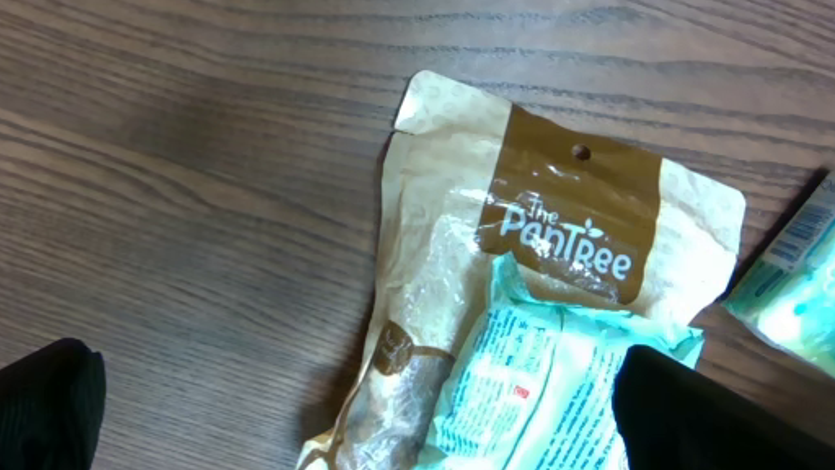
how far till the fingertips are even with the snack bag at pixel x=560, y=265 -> 0.10 metres
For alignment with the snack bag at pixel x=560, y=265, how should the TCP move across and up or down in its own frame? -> Right 0.08 metres, down 0.05 metres
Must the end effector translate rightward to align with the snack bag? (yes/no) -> Yes
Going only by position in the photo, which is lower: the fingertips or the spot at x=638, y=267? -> The fingertips
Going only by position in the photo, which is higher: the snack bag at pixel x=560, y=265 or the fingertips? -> The snack bag at pixel x=560, y=265
